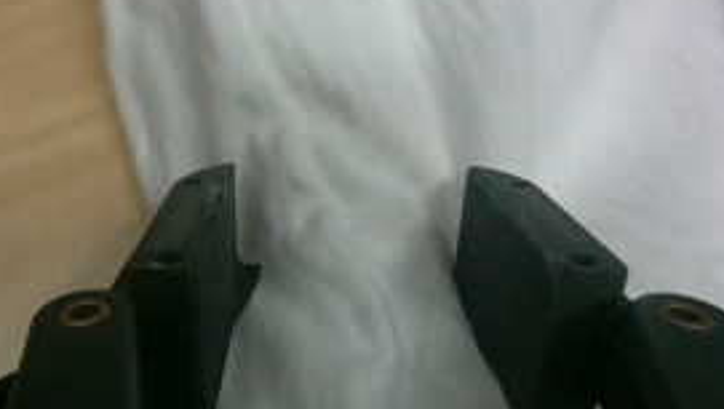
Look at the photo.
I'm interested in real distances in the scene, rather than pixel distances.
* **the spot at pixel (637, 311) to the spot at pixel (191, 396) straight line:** 2.2 in
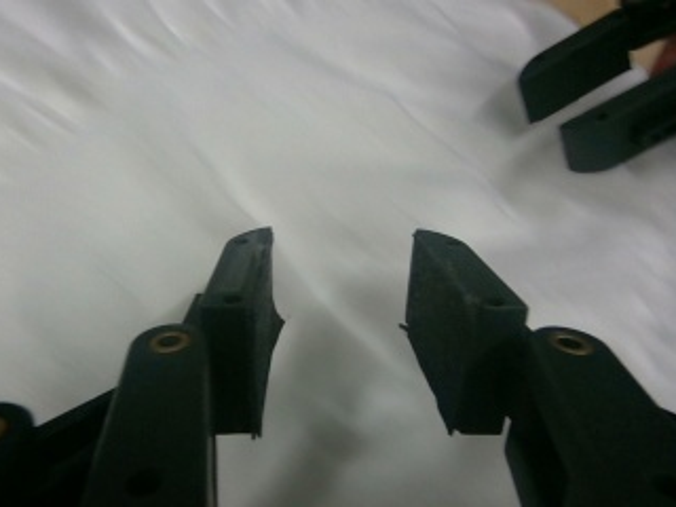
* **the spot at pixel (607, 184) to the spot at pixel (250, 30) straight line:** 8.4 in
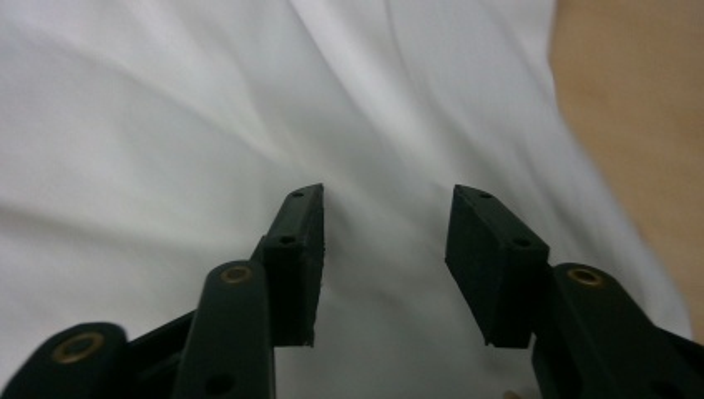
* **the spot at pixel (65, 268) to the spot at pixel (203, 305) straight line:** 3.6 in
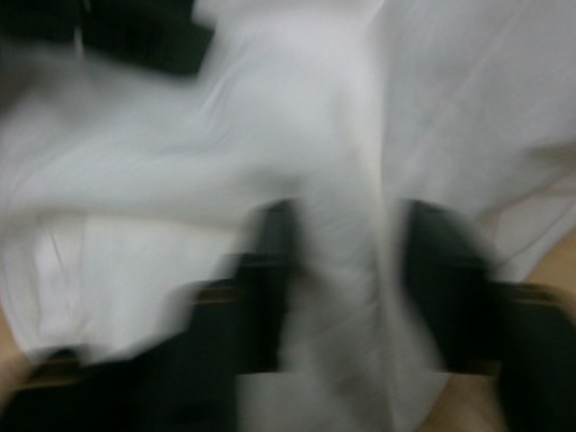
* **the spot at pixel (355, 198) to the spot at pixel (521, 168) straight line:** 2.8 in
